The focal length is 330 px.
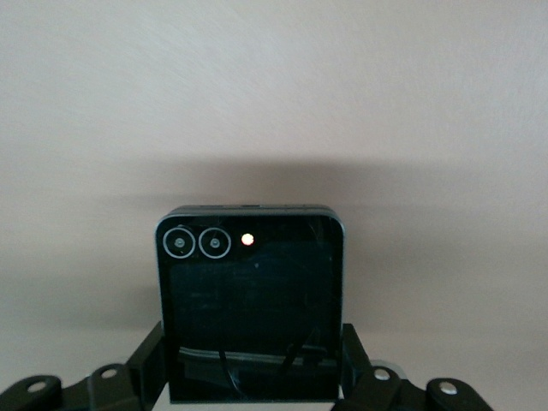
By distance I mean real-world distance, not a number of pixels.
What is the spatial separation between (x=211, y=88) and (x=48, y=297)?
16.0 cm

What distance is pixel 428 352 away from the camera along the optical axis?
0.227 m

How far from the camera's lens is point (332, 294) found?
0.128 meters

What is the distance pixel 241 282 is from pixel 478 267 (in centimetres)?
16.7

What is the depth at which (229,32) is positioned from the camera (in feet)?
0.553

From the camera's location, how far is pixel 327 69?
0.576ft

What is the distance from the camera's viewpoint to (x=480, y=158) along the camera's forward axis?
19.3 cm

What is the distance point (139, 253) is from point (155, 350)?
3.17 inches

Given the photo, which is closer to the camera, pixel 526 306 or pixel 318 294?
pixel 318 294

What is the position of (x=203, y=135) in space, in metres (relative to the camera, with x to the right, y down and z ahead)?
(-0.040, -0.040, 0.182)

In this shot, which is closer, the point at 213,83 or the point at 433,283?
the point at 213,83

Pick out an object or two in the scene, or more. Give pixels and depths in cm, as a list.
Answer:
- squarish black phone [251,300]: 12.8 cm

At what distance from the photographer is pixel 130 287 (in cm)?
20.3

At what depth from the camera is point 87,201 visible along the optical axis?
188 mm

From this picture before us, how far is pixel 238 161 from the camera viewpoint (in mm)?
186

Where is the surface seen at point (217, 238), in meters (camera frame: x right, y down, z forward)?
(-0.022, 0.011, 0.123)

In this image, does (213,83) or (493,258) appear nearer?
(213,83)

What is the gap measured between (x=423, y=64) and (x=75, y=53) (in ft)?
0.595
